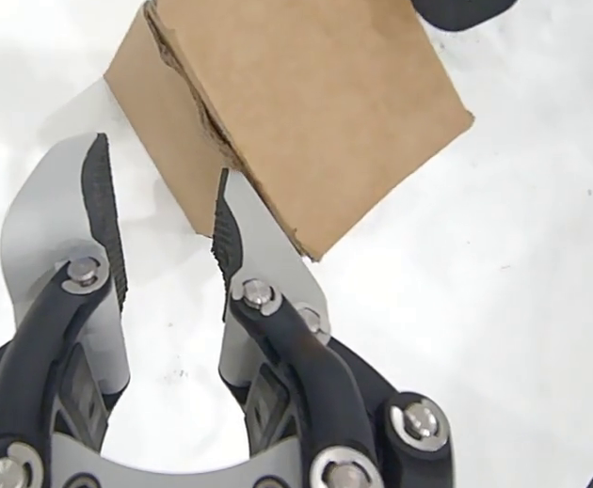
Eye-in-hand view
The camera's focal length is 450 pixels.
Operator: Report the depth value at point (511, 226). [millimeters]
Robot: The camera sees point (511, 226) at a depth of 289 mm.
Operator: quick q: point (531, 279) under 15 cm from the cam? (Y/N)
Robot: N
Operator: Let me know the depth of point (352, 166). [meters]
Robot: The distance between the lens and point (352, 166) is 0.151 m.
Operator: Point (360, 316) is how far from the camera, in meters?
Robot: Looking through the camera, point (360, 316) is about 0.245 m away.
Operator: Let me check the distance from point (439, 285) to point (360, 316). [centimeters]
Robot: The vector from point (439, 285) to point (360, 316) has a length of 5.0 cm.
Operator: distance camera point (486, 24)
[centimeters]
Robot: From the viewpoint of this photo, point (486, 24) is 26.9 cm away.
